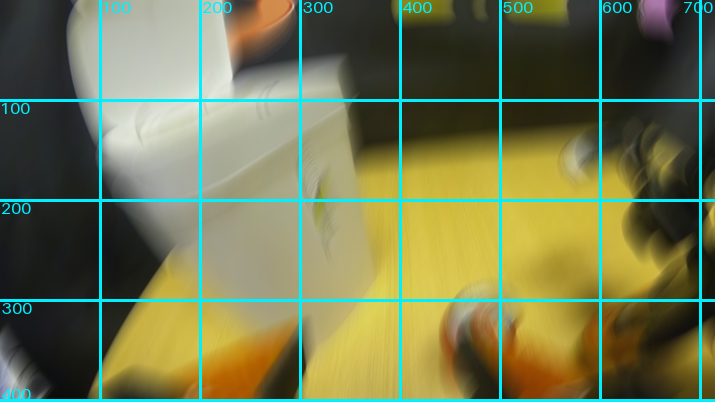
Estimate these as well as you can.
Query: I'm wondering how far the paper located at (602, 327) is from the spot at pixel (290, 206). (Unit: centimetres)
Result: approx. 30.6 cm
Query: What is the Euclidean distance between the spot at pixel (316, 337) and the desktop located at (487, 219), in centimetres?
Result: approx. 30.2 cm
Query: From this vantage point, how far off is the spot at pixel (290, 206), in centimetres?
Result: approx. 22.5 cm
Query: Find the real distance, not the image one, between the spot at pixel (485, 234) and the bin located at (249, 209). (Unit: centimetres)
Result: approx. 32.9 cm
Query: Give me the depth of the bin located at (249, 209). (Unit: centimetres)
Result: approx. 19.5 cm
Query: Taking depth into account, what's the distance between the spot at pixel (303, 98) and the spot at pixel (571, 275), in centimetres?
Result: approx. 36.0 cm
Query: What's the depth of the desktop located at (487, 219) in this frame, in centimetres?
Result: approx. 43.4 cm
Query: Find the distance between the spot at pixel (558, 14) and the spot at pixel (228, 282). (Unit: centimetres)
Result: approx. 67.0 cm
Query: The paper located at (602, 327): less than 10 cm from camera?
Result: no
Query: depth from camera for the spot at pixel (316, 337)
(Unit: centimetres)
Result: approx. 28.4 cm
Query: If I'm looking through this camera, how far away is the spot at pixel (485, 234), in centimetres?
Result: approx. 40.9 cm
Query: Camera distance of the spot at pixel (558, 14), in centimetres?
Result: approx. 39.3 cm
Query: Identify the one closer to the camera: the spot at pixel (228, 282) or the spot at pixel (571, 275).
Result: the spot at pixel (228, 282)
